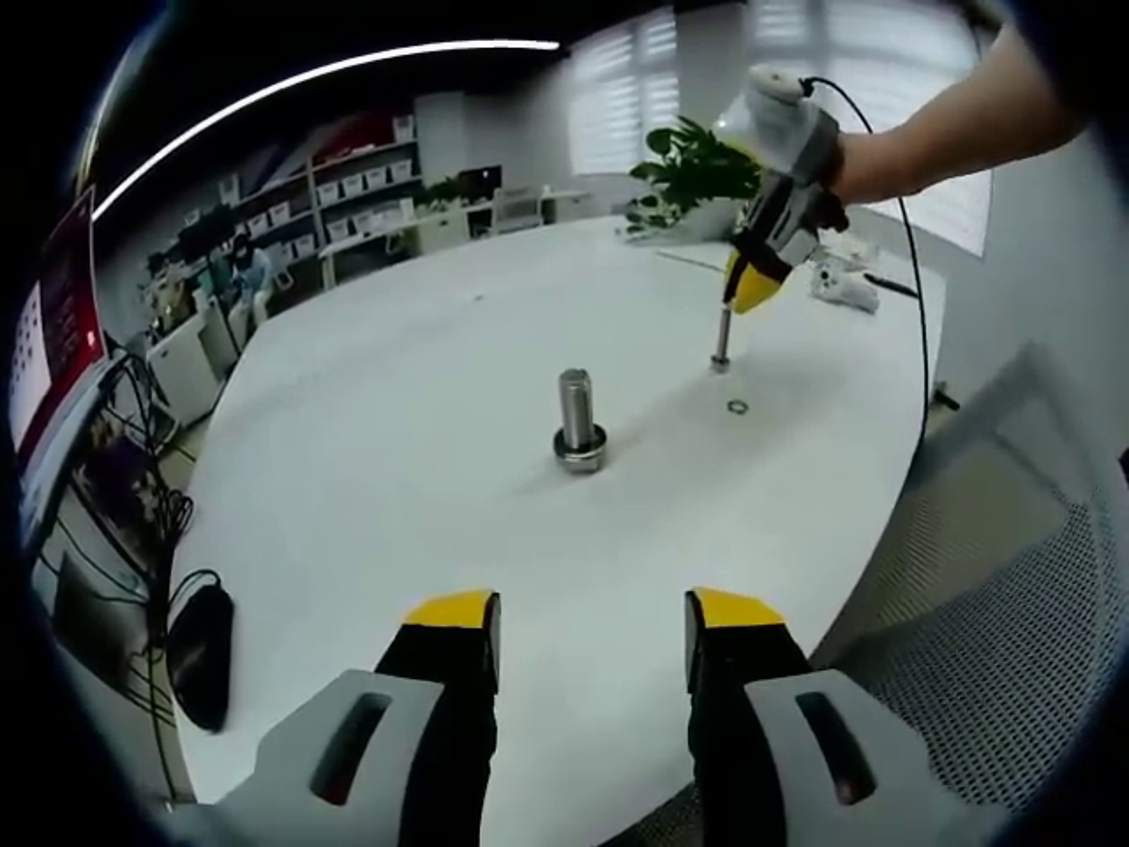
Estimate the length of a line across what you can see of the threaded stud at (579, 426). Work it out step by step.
Real span ≈ 6.7 cm
Edge pixels: (579, 369), (579, 472)
Span in the image = 472 - 369 = 103 px
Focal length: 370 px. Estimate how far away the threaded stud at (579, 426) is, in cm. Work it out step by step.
Distance = focal length · real span / span in the image = 370 · 6.7 / 103 = 24.1 cm
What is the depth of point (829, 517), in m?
0.203
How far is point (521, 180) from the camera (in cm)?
417.6
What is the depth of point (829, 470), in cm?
23.5
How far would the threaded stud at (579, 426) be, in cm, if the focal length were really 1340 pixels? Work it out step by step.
Distance = focal length · real span / span in the image = 1340 · 6.7 / 103 = 87.2 cm
